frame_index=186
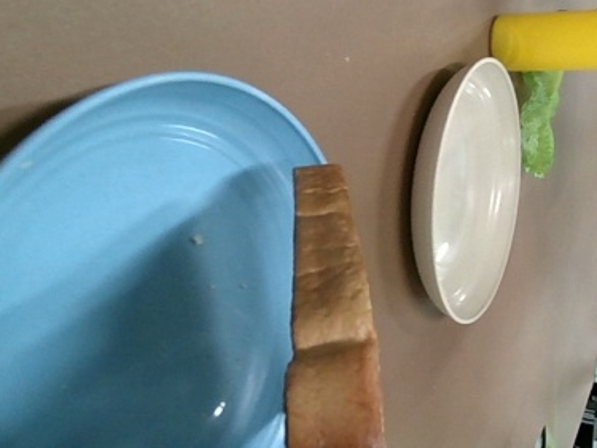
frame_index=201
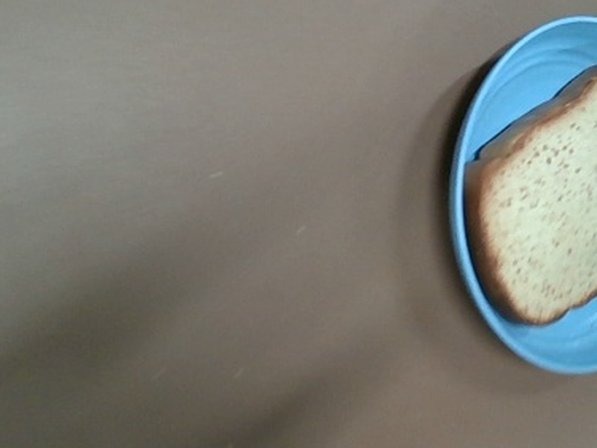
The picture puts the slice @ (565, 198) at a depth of 0.32 m.
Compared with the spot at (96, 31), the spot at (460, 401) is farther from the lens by 0.07 m.
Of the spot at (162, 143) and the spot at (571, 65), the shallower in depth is the spot at (162, 143).
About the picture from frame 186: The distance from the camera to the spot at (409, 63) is 0.39 m.
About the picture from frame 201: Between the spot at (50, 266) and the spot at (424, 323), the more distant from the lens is the spot at (424, 323).
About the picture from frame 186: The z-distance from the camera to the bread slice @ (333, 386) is 0.12 m.
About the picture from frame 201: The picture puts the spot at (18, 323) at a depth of 0.24 m.
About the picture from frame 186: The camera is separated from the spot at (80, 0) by 0.20 m.
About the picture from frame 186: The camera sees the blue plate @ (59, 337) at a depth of 0.20 m.
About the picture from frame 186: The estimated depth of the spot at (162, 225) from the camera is 0.23 m.
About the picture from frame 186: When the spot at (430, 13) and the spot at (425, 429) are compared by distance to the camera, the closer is the spot at (430, 13).
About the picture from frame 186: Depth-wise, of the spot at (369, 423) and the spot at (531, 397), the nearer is the spot at (369, 423).
